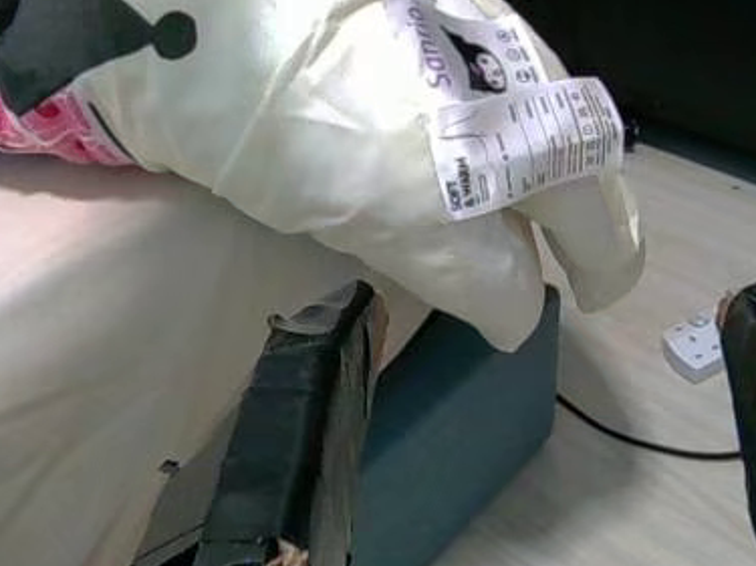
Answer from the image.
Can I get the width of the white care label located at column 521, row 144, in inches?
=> Looks like 1.8 inches.
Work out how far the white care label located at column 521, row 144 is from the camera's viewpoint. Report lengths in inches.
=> I'd estimate 14.3 inches.
